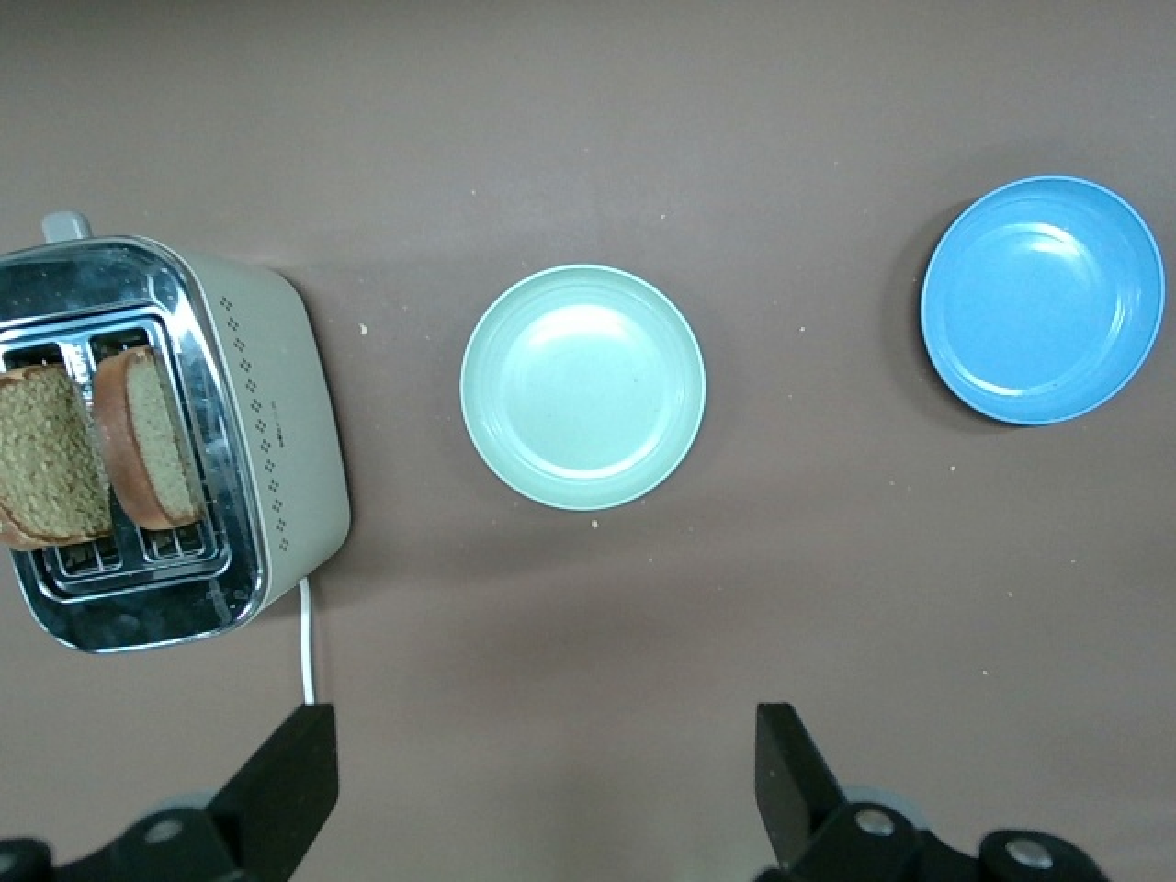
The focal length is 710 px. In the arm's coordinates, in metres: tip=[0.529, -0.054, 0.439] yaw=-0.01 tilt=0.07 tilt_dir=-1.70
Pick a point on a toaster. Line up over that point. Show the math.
Toaster: pixel (83, 298)
Spot straight below the gripper: (586, 437)
Offset right in the picture ~ -0.287 m
Offset up in the picture ~ 0.113 m
Picture right, in the arm's axes = (cos(yaw), sin(yaw)) = (cos(-0.01), sin(-0.01)) = (1.000, -0.010)
Picture up, in the arm's axes = (-sin(yaw), cos(yaw)) = (0.010, 1.000)
Move = offset right * picture right + offset up * picture up = -0.287 * (1.000, -0.010) + 0.113 * (0.010, 1.000) = (-0.286, 0.116) m
New position = tip + move = (0.529, -0.054) + (-0.286, 0.116) = (0.243, 0.062) m
Distance to move = sqrt((-0.286)**2 + 0.116**2) = 0.309 m
Lined up before the move (within 0.02 m)? 0.309 >= 0.02, so no
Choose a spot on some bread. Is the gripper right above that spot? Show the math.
Bread: pixel (56, 500)
Spot straight below the gripper: (586, 437)
Offset right in the picture ~ -0.310 m
Offset up in the picture ~ -0.004 m
Picture right, in the arm's axes = (cos(yaw), sin(yaw)) = (cos(-0.01), sin(-0.01)) = (1.000, -0.010)
Picture up, in the arm's axes = (-sin(yaw), cos(yaw)) = (0.010, 1.000)
Move = offset right * picture right + offset up * picture up = -0.310 * (1.000, -0.010) + (-0.004) * (0.010, 1.000) = (-0.310, -0.001) m
New position = tip + move = (0.529, -0.054) + (-0.310, -0.001) = (0.219, -0.055) m
Distance to move = sqrt((-0.310)**2 + (-0.001)**2) = 0.310 m
Lined up (within 0.02 m)? 0.310 >= 0.02, so no
